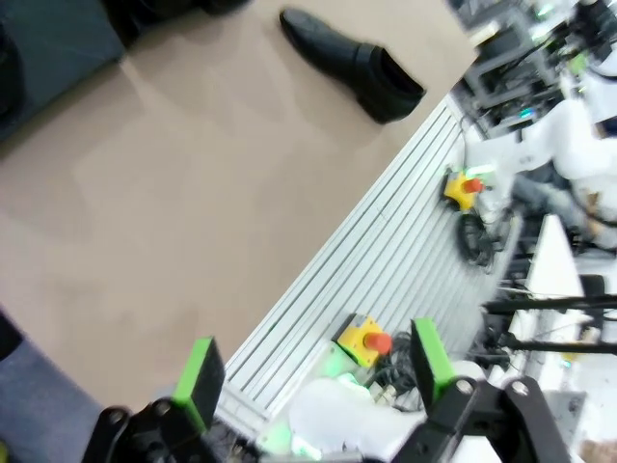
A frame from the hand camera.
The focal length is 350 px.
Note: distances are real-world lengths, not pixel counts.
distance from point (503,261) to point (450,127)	46.5 cm
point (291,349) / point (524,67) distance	277.7 cm
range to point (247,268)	44.3 cm
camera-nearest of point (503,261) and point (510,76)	Point (503,261)
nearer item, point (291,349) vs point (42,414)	Point (291,349)
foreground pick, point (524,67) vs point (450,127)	Point (450,127)
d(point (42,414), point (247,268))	116.2 cm
